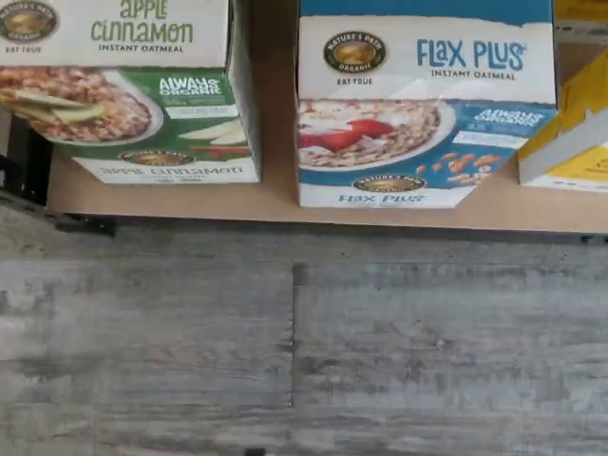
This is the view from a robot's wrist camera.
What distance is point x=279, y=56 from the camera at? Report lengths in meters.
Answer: 0.485 m
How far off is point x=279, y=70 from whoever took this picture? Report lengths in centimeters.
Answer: 48.2 cm
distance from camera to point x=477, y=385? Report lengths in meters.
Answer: 0.528 m
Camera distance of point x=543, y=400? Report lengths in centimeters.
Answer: 52.6 cm
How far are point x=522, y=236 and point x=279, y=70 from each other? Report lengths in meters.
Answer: 0.250 m
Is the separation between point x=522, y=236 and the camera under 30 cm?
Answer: No
